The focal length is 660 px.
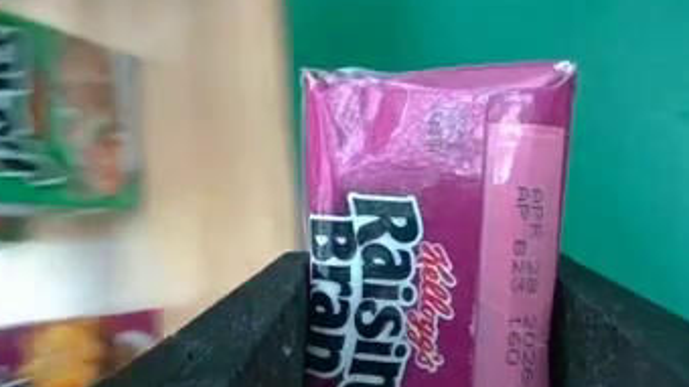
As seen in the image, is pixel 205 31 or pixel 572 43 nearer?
pixel 205 31

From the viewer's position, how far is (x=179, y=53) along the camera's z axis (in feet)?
0.977

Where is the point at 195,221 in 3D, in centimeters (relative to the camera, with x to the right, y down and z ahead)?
(-6.5, 1.2, 29.0)

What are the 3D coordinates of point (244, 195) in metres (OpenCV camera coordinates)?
(-0.043, 0.001, 0.282)

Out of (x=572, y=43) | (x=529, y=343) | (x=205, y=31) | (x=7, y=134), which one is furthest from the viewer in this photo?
(x=572, y=43)

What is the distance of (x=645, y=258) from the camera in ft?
1.173

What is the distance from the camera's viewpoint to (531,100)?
9.4 centimetres

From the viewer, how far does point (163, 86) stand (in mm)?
300

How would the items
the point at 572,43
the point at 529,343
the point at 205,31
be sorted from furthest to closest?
the point at 572,43, the point at 205,31, the point at 529,343

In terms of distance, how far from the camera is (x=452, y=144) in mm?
97

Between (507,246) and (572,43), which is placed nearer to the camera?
(507,246)

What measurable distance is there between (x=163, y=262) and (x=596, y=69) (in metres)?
0.260

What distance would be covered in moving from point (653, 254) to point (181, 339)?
338mm

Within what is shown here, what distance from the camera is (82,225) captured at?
31.2 cm

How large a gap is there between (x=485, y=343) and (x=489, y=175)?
0.080ft

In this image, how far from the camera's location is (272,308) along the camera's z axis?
0.084 m

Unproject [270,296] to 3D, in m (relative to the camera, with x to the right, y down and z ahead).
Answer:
(-0.010, 0.014, 0.088)

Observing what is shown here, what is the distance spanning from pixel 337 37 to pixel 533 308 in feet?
1.183

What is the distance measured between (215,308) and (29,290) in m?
0.272

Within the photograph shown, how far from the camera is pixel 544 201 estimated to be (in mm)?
93

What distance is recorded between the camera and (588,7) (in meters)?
0.376

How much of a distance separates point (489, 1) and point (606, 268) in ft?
0.570
